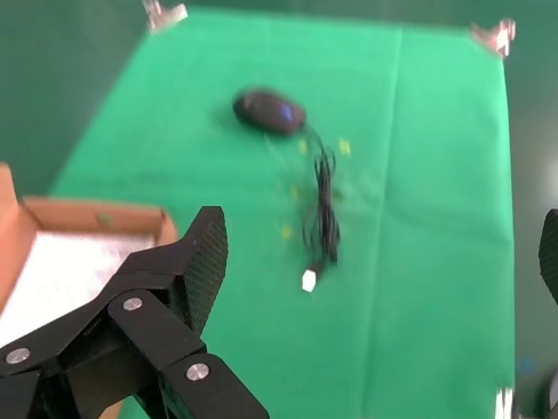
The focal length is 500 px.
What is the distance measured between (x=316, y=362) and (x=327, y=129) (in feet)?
0.991

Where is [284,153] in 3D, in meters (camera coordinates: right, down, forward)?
(0.009, -0.071, 0.643)

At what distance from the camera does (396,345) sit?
19.45 inches

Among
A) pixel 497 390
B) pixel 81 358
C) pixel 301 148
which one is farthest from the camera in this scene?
pixel 301 148

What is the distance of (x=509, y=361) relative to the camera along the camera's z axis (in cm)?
46.8

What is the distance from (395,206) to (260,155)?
186mm

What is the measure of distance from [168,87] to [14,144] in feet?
0.694

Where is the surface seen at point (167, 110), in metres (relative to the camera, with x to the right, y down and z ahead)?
(-0.149, -0.136, 0.709)

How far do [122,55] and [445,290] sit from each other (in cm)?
59.2

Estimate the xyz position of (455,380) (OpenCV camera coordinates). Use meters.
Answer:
(0.172, 0.167, 0.467)

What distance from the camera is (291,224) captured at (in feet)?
1.921

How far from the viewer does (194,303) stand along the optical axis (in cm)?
13.2

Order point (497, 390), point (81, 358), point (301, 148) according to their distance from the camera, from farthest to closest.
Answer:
1. point (301, 148)
2. point (497, 390)
3. point (81, 358)

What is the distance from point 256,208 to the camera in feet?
1.979

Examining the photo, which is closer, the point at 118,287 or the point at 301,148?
the point at 118,287

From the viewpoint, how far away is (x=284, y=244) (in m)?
0.573

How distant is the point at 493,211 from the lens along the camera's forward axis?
0.558 m

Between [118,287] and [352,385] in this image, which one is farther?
[352,385]

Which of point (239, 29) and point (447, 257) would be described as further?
point (239, 29)

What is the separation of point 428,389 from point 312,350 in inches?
4.68

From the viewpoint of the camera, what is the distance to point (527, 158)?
597 millimetres

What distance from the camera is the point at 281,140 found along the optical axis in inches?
25.77

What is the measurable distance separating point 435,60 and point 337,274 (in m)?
0.369
